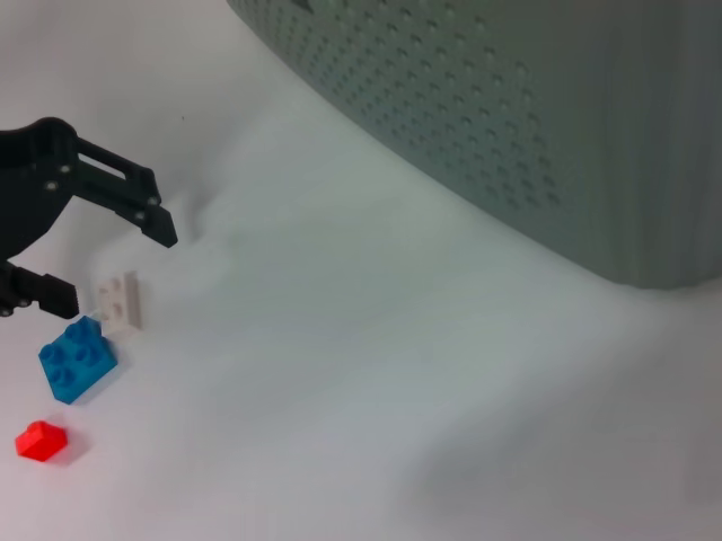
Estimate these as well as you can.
Prompt: i need the depth for the small whitish block @ (119,304)
Reply in plain English.
Response: Roughly 34 cm.

Prompt: will need to grip the blue block @ (79,357), how wide is it
Reply in plain English.
Response: Around 3 cm, I'd say.

Prompt: What is the longest dimension of the small whitish block @ (119,304)? Reply in plain English.
Response: Best guess, 3 cm.

